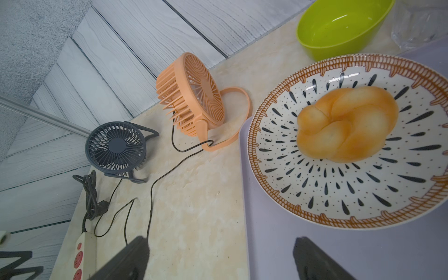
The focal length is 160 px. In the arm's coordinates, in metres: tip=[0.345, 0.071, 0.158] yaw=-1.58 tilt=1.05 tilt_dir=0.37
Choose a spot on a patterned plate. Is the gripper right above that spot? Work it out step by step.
Patterned plate: at (266, 182)
Where the gripper would land: (282, 238)
Error right in the picture ≈ -0.004 m
Error up in the picture ≈ 0.062 m
Picture right, in the arm's axes = (cos(yaw), sin(yaw)) = (cos(-1.58), sin(-1.58)) = (-0.009, -1.000)
Picture up, in the arm's axes = (-sin(yaw), cos(yaw)) = (1.000, -0.009)
Move = error right × picture right + error up × picture up = -0.004 × (-0.009, -1.000) + 0.062 × (1.000, -0.009) = (0.062, 0.003) m
New position = tip + move = (0.345, 0.071) + (0.062, 0.003) = (0.407, 0.074) m
Distance to move = √(0.062² + 0.003²) = 0.062 m
Lined up (within 0.02 m)? 0.062 ≥ 0.02, so no
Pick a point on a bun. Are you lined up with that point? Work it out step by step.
Bun: at (346, 123)
Where the gripper would land: (282, 238)
Error right in the picture ≈ 0.095 m
Error up in the picture ≈ 0.104 m
Picture right, in the arm's axes = (cos(yaw), sin(yaw)) = (cos(-1.58), sin(-1.58)) = (-0.009, -1.000)
Picture up, in the arm's axes = (-sin(yaw), cos(yaw)) = (1.000, -0.009)
Move = error right × picture right + error up × picture up = 0.095 × (-0.009, -1.000) + 0.104 × (1.000, -0.009) = (0.103, -0.096) m
New position = tip + move = (0.345, 0.071) + (0.103, -0.096) = (0.448, -0.025) m
Distance to move = √(0.103² + (-0.096)²) = 0.141 m
Lined up (within 0.02 m)? 0.141 ≥ 0.02, so no
